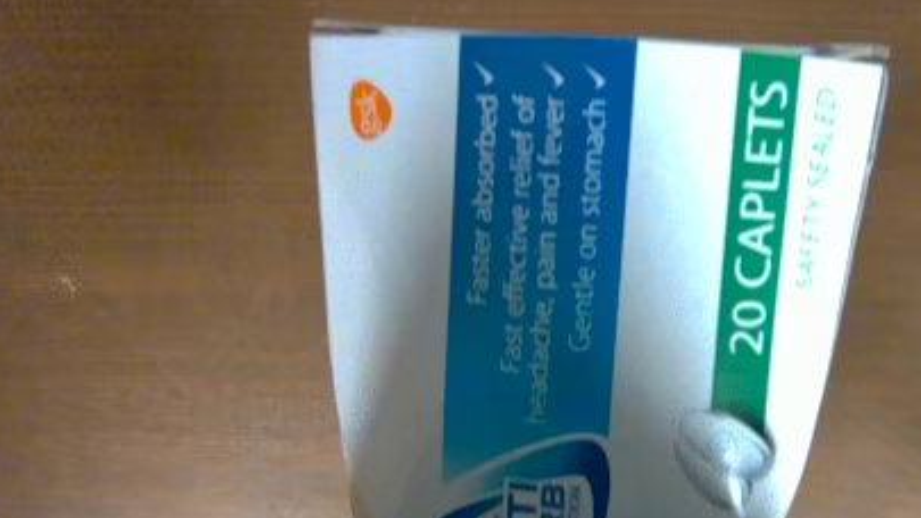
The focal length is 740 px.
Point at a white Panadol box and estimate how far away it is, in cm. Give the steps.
Location: (594, 189)
Endpoints: (333, 361), (828, 361)
Size in pixels = 828 - 333 = 495 px
Physical size ~ 4.7 cm
Distance = focal length * physical size / size in pixels = 740 * 4.7 / 495 = 7.0 cm
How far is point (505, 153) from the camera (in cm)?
6.5
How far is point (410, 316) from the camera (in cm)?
6.7
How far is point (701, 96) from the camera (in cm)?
6.4
